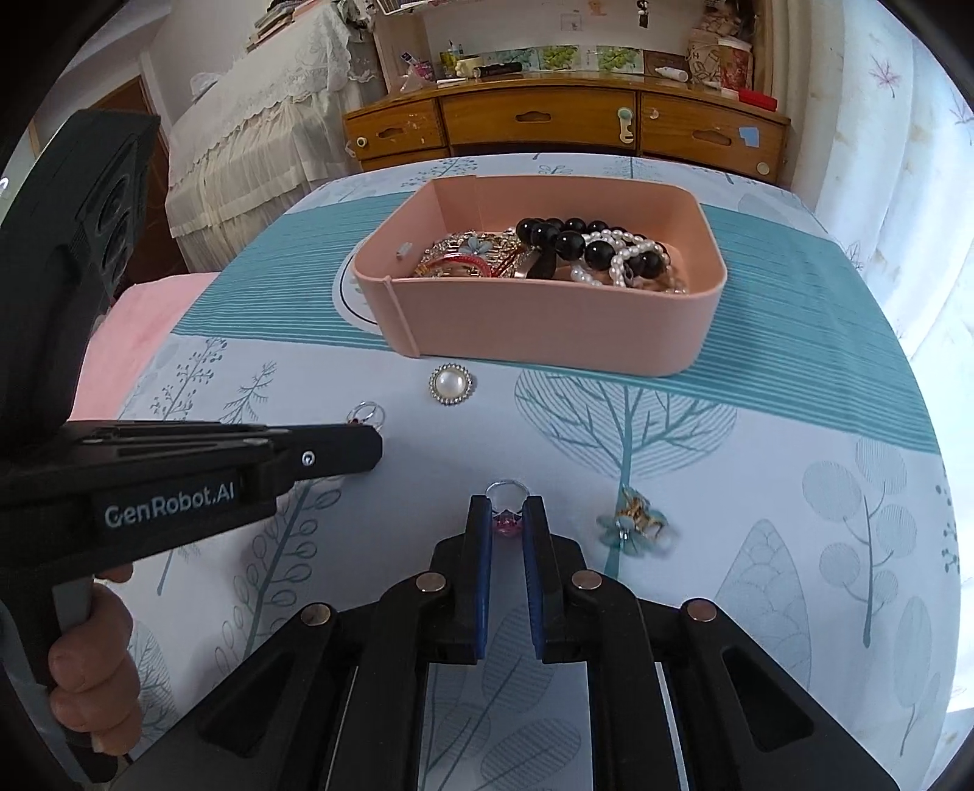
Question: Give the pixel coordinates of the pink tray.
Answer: (548, 323)

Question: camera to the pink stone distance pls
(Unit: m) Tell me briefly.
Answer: It's 0.134 meters away.

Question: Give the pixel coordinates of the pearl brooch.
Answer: (451, 384)

